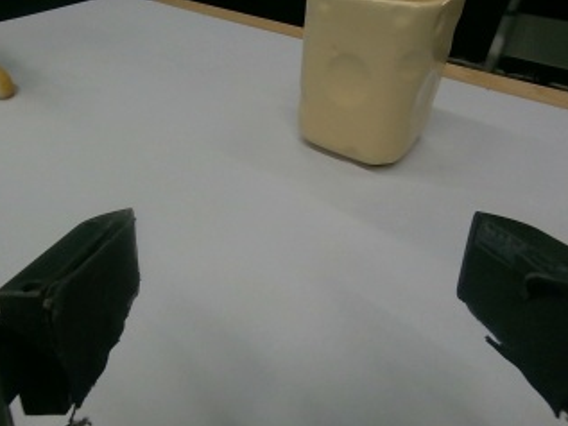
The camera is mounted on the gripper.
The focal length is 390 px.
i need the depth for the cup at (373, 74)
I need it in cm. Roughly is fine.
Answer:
24 cm
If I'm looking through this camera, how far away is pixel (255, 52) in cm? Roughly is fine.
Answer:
45 cm
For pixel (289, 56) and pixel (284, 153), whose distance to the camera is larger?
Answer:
Pixel (289, 56)
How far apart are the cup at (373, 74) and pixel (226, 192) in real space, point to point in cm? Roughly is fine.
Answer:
12 cm
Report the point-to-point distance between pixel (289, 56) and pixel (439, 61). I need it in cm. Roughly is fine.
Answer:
22 cm
